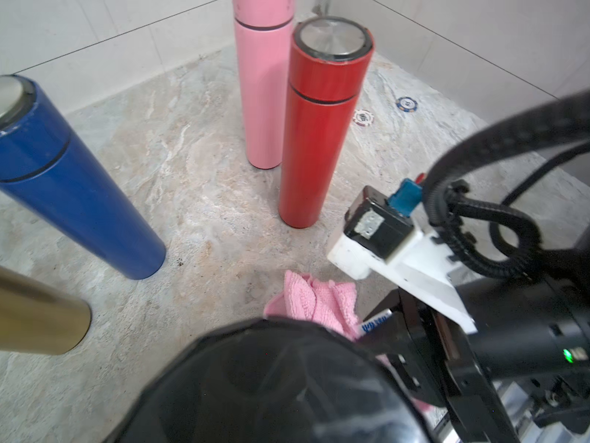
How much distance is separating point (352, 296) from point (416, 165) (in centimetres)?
31.3

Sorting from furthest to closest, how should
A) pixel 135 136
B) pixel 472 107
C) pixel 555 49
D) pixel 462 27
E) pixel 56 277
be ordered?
pixel 472 107
pixel 462 27
pixel 555 49
pixel 135 136
pixel 56 277

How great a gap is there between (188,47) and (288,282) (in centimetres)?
56.9

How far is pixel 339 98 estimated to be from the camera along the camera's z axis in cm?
20.0

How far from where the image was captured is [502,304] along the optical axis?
6.07 inches

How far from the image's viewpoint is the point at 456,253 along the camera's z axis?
154 millimetres

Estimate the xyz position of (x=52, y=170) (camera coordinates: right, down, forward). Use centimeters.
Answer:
(-16.8, -3.3, 15.6)

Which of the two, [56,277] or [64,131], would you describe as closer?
[64,131]

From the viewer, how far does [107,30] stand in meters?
0.426

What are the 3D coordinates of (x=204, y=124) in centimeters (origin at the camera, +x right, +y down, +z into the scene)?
(-17.1, -16.6, 44.9)

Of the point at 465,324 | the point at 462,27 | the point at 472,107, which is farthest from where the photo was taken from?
the point at 472,107

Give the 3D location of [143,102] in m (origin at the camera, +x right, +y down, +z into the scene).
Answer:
(-0.298, -0.218, 0.465)

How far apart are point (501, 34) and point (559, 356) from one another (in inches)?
21.94

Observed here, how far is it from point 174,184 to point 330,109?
0.285 meters

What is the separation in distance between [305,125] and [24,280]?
11.51 inches

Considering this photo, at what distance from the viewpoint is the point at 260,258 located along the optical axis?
337mm

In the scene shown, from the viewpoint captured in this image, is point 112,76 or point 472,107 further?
point 472,107

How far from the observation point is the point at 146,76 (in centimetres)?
51.2

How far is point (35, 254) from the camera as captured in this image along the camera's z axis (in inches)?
12.08

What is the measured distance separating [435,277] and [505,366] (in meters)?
0.056

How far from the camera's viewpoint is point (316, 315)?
211 mm

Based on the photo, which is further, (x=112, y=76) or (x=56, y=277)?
(x=112, y=76)

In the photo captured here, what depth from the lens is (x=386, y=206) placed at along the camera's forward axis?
0.148 metres
